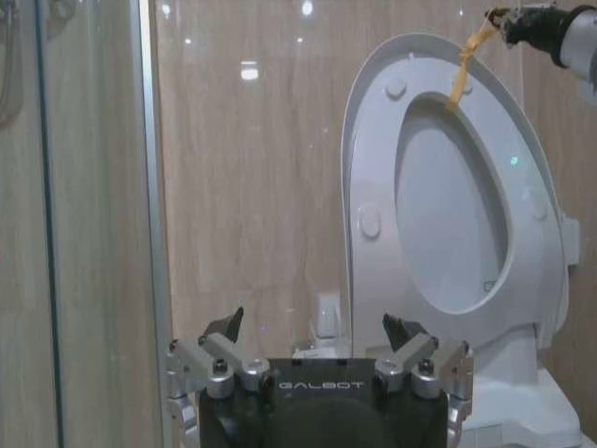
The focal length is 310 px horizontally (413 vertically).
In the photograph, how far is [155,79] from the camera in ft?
2.61

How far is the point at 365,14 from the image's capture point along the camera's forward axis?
86.9cm

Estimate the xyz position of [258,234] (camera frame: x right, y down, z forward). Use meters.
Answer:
(-0.112, 0.022, 0.858)

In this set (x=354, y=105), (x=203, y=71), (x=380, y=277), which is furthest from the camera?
(x=203, y=71)

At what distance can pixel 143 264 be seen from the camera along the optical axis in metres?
0.75

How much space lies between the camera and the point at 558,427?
1.649ft

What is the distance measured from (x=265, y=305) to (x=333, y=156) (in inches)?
14.54

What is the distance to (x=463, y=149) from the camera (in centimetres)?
60.6

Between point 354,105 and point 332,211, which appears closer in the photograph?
point 354,105

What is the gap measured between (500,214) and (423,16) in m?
0.55

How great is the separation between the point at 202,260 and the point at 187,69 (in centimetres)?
39.0

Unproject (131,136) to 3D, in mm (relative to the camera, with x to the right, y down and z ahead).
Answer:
(-396, -155, 726)

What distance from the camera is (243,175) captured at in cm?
85.7

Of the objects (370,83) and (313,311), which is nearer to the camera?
(370,83)

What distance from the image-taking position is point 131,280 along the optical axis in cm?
71.6

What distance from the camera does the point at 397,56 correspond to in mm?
634

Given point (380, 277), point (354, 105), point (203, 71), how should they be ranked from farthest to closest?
point (203, 71) > point (354, 105) > point (380, 277)

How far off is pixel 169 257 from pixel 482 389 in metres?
0.76

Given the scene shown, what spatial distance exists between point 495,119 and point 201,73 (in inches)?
27.76

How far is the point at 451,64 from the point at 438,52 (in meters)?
0.03

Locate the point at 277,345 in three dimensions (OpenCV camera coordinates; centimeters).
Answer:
(-5.9, 25.1, 84.5)

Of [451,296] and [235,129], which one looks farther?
[235,129]

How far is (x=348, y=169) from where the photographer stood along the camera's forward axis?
21.83 inches
